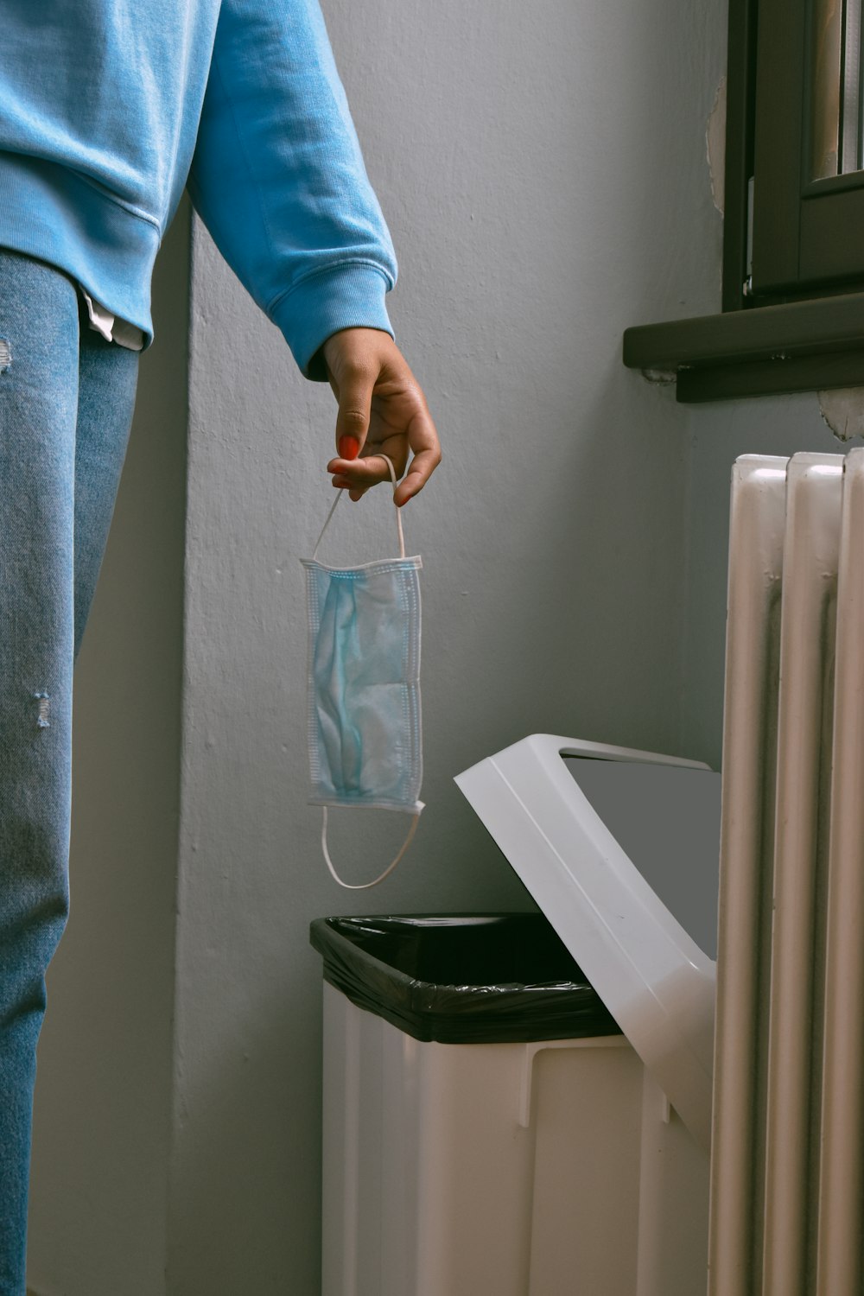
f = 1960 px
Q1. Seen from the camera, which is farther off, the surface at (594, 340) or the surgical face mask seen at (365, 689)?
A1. The surface at (594, 340)

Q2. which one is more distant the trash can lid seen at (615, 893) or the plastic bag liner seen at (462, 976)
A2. The plastic bag liner

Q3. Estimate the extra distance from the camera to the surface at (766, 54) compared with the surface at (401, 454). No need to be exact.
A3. 0.4 meters

